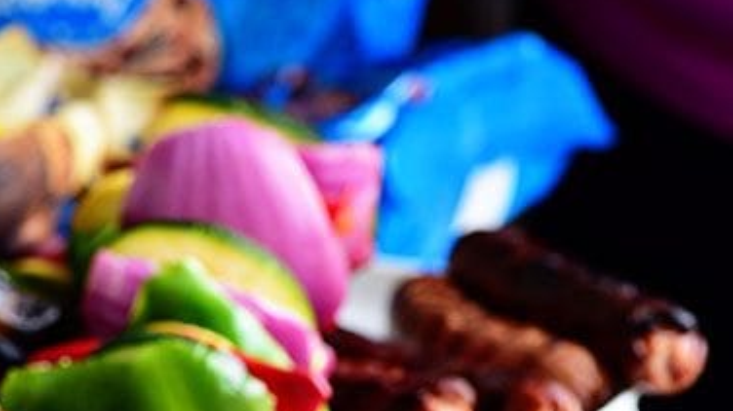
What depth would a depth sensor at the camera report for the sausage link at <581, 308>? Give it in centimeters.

100.5

